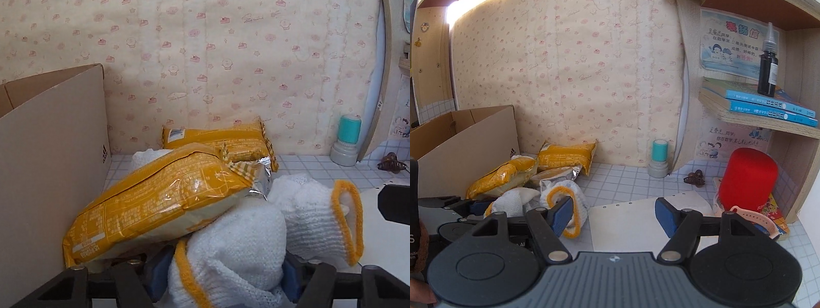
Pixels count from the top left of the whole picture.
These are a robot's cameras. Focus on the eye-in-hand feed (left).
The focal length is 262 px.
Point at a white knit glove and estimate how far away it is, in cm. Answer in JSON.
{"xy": [234, 259], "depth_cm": 11.3}
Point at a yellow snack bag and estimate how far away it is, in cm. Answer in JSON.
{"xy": [157, 206], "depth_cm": 12.5}
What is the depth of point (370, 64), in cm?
25.9
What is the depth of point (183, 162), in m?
0.14
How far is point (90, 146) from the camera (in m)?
0.20
